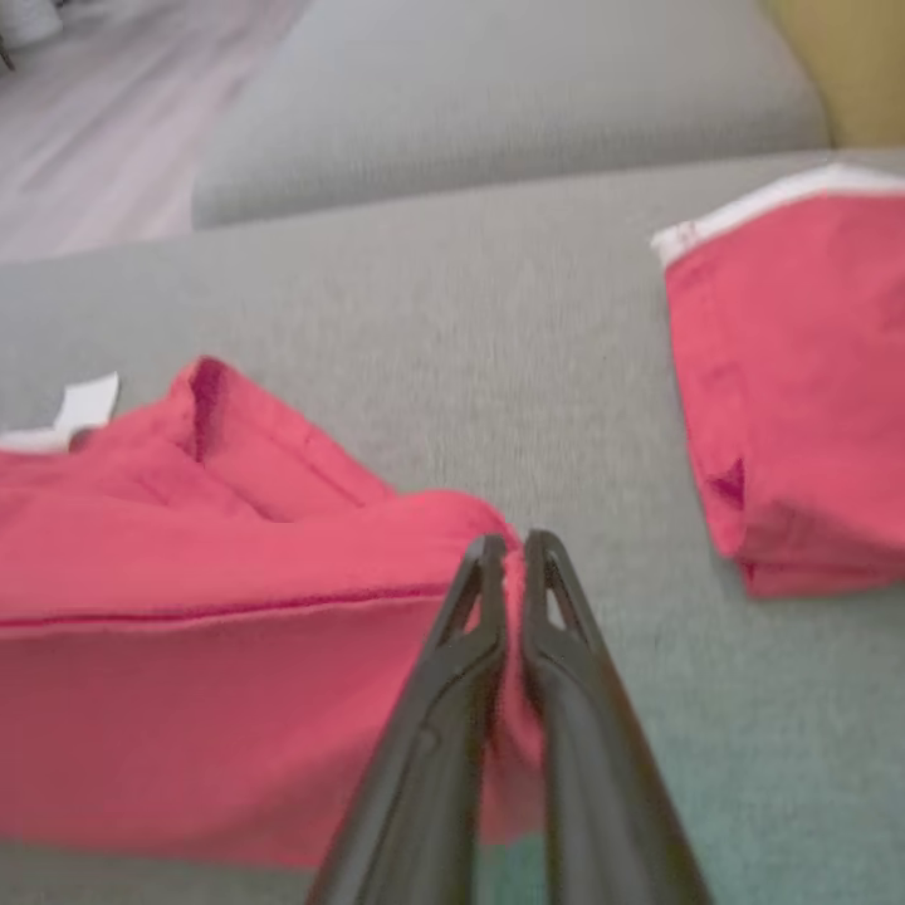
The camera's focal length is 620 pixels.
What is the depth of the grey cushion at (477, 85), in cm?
53.9
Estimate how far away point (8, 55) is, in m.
2.212
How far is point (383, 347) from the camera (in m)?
0.259
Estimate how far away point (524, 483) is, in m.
0.208
